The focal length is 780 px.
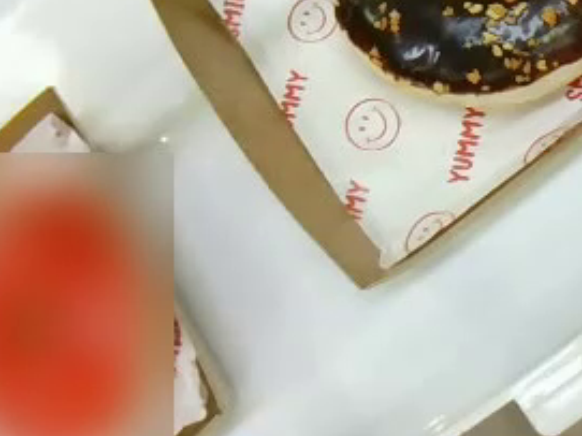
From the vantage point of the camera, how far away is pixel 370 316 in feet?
0.80

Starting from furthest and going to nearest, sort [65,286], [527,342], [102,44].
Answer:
[102,44] → [65,286] → [527,342]

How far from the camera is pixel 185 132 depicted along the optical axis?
281 mm

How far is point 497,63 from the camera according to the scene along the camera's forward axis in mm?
207

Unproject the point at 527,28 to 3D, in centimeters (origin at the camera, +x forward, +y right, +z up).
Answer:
(20.4, 6.4, 5.3)

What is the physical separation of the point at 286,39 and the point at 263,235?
2.67 inches

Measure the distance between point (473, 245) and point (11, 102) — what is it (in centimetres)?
20.2

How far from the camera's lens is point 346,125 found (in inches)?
9.99

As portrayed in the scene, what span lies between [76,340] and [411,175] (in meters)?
0.12

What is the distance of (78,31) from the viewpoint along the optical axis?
0.31 meters

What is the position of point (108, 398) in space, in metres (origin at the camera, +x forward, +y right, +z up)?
(0.245, -0.060, -0.058)

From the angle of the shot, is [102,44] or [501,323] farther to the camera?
[102,44]

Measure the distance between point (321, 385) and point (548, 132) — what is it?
10.8cm

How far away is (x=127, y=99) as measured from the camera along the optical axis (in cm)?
29.3

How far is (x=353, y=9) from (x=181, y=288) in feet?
0.37

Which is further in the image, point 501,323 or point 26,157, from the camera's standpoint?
point 26,157

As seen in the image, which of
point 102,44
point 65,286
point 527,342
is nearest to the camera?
point 527,342

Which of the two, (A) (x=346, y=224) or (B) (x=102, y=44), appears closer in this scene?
(A) (x=346, y=224)

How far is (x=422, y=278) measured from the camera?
0.790 ft

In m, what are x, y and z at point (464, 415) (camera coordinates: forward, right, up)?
(0.227, 0.052, -0.060)

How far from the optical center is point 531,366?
0.22m

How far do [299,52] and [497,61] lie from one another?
0.262 ft

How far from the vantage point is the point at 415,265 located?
9.51 inches
